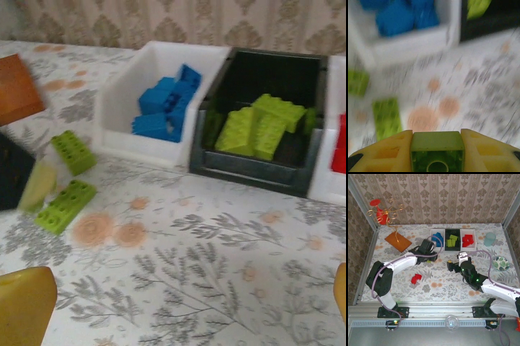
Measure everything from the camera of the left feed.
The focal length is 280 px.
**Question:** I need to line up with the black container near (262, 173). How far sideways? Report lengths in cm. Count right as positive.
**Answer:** 6.9

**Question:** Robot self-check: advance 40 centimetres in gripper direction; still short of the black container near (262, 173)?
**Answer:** No.

